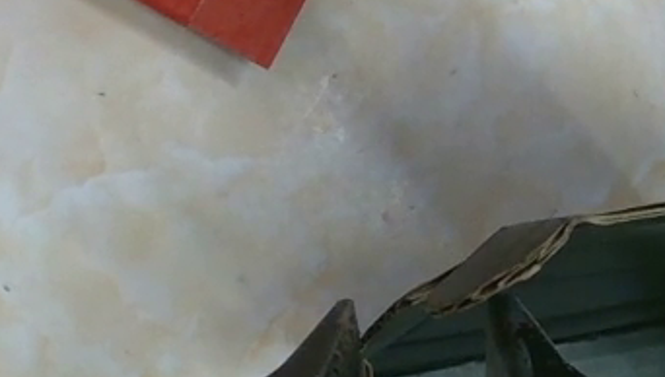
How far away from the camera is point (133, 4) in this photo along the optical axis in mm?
213

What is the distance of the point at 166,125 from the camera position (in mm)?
213

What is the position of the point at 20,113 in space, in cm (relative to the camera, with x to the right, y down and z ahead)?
(-7.2, -1.7, 20.4)

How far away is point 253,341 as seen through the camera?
216 mm

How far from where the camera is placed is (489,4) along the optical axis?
24.1 centimetres

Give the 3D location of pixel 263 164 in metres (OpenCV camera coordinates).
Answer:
(-0.017, -0.006, 0.219)

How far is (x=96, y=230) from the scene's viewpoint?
207mm

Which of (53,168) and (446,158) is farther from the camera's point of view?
(446,158)

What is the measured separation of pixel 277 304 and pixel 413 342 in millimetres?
38

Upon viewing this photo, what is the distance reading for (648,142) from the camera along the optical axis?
0.832 ft

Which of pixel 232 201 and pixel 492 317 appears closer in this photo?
pixel 492 317

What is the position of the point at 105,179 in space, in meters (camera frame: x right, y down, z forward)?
(-0.053, -0.002, 0.208)

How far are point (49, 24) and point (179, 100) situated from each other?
3.4 centimetres

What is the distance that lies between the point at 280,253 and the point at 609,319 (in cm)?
9.8

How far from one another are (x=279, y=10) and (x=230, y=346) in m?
0.084

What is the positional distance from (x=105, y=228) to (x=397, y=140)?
0.078 meters

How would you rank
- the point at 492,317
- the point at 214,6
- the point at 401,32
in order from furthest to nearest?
the point at 401,32, the point at 214,6, the point at 492,317

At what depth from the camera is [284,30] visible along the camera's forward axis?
0.677 ft

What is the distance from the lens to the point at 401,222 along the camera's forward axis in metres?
0.229

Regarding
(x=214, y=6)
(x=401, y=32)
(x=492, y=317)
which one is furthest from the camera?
(x=401, y=32)

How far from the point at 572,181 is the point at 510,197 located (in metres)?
0.022

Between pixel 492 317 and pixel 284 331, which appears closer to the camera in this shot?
pixel 492 317

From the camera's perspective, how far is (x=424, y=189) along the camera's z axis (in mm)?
232
